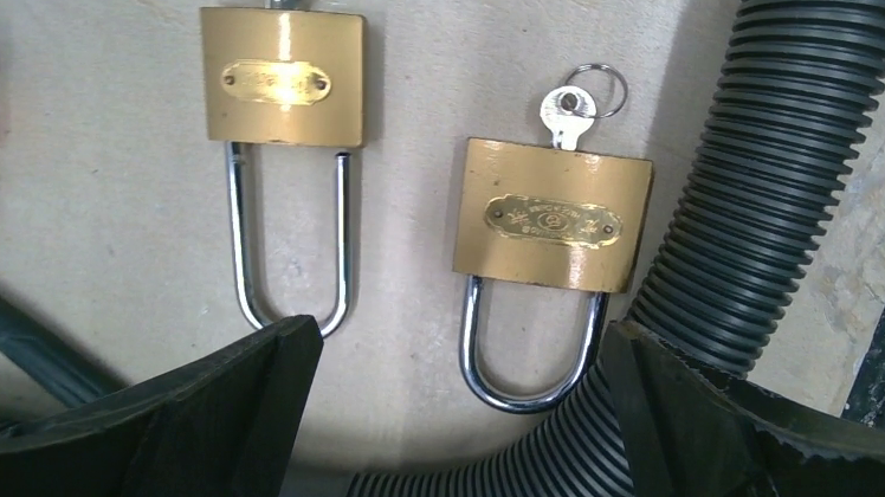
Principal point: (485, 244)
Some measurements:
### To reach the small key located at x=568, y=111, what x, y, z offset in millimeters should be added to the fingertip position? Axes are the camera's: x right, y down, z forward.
37, -73, 37

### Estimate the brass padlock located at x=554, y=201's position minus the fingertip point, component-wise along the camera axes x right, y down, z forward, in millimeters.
32, -40, 33

